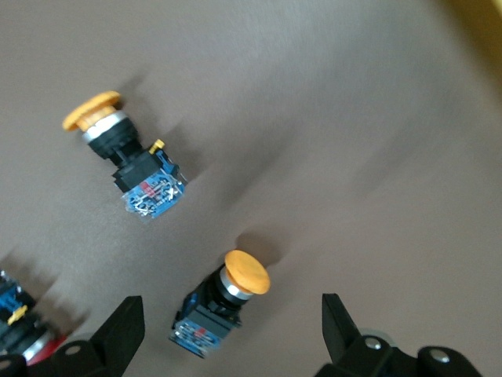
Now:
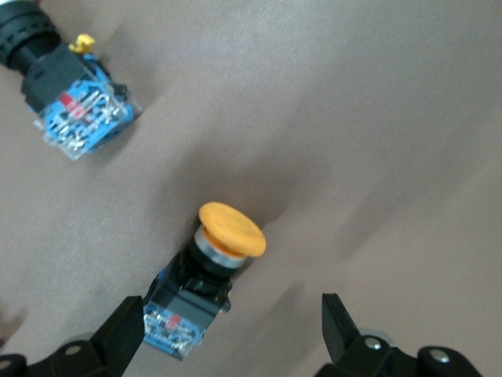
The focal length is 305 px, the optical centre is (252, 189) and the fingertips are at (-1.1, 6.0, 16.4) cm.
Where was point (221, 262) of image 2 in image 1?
[237, 295]
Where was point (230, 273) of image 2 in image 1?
[243, 302]
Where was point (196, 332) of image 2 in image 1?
[215, 340]
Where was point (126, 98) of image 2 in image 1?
[177, 174]
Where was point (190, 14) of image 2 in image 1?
[231, 115]
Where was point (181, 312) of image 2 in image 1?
[206, 327]
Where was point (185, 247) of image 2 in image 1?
[212, 277]
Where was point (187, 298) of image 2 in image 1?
[212, 318]
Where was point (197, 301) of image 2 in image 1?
[218, 320]
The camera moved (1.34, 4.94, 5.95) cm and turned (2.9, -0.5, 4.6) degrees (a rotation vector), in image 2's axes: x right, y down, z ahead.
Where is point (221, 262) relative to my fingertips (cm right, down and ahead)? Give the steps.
In image 1: (237, 295)
Lens distortion: small
Corrected for the turn = (237, 295) rotated by (-2.9, 0.5, -4.6) degrees = (249, 313)
Disparity in y = 313 - 262 = 51 px
Pixels from centre = 313 - 189 = 124 px
Depth = (focal length * move down - pixels from centre * move ahead) / disparity = (305 * 4.94 - 124 * 5.95) / 51 = (1506.7 - 737.8) / 51 = 768.9 / 51 = 15.1 cm
Right of the camera = (x - centre x) * depth / focal length = (221 - 252) * 15.1 / 305 = -1.5 cm
Down from the camera = (y - centre y) * depth / focal length = (262 - 189) * 15.1 / 305 = 3.6 cm
From the fingertips = (right, down, depth) - fingertips = (-1.5, 3.6, 15.1) - (-1.1, 6.0, 16.4) = (-0.4, -2.4, -1.3) cm
Between the fingers? no
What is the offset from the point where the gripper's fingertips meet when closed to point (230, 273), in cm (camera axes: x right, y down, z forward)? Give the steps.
In image 1: (243, 302)
Lens distortion: small
Corrected for the turn = (243, 302) rotated by (-2.9, 0.5, -4.6) degrees = (255, 320)
Disparity in y = 320 - 273 = 47 px
Pixels from centre = 320 - 189 = 131 px
Depth = (focal length * move down - pixels from centre * move ahead) / disparity = (305 * 4.94 - 131 * 5.95) / 47 = (1506.7 - 779.45) / 47 = 727.25 / 47 = 15.5 cm
Right of the camera = (x - centre x) * depth / focal length = (230 - 252) * 15.5 / 305 = -1.1 cm
Down from the camera = (y - centre y) * depth / focal length = (273 - 189) * 15.5 / 305 = 4.3 cm
From the fingertips = (right, down, depth) - fingertips = (-1.1, 4.3, 15.5) - (-1.1, 6.0, 16.4) = (0.0, -1.7, -0.9) cm
Between the fingers? maybe
